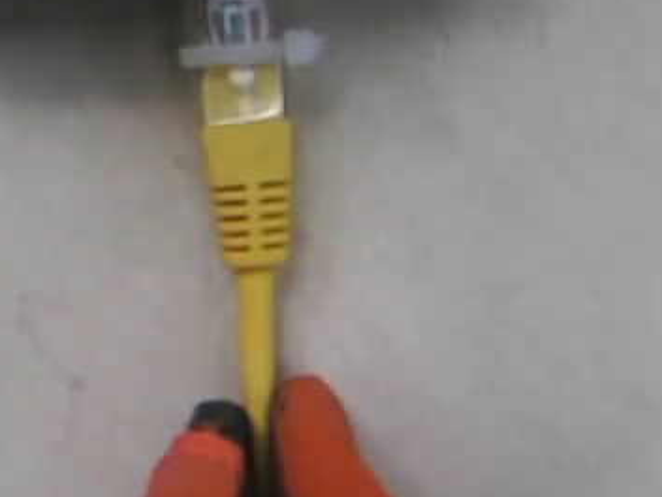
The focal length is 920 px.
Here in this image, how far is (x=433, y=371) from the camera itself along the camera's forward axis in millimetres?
133

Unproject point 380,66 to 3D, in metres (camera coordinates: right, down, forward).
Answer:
(0.007, -0.025, 0.130)

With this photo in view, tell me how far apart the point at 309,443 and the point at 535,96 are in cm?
6.2

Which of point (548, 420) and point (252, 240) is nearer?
point (252, 240)

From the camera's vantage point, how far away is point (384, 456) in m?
0.132

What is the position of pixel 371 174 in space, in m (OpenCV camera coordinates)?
(0.006, -0.010, 0.130)

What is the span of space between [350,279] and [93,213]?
37mm

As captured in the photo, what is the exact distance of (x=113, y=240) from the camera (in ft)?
0.403

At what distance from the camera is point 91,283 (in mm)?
122

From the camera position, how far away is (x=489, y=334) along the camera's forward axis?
0.135m

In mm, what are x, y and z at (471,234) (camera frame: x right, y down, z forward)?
(20, -2, 134)

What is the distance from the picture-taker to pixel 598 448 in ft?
0.457

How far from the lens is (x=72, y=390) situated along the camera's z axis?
123 mm

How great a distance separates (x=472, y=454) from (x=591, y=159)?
4.6 centimetres

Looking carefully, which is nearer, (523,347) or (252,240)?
(252,240)

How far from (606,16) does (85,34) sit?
7.4 cm

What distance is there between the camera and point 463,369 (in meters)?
0.134

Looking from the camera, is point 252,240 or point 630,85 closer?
point 252,240

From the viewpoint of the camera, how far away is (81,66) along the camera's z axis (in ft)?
0.398

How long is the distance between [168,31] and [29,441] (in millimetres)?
58
